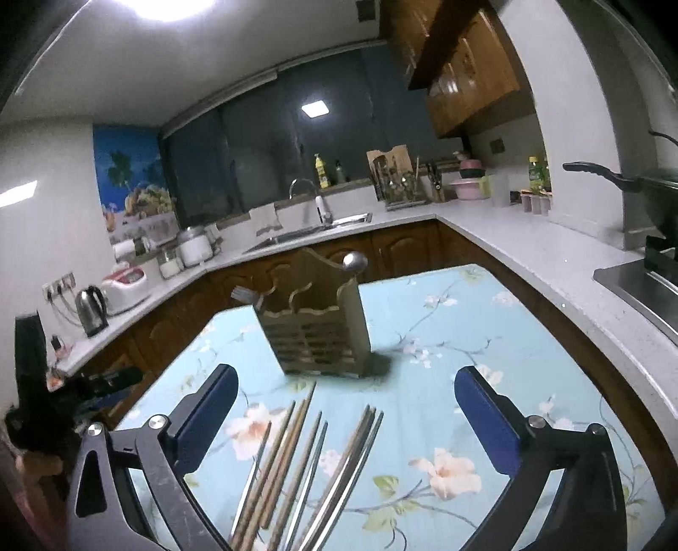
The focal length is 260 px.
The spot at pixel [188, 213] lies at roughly 213.2 cm from the camera.
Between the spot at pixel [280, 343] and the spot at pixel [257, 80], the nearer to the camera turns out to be the spot at pixel [280, 343].
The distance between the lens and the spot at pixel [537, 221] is 69.5 cm.
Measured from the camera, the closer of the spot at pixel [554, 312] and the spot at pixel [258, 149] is the spot at pixel [554, 312].
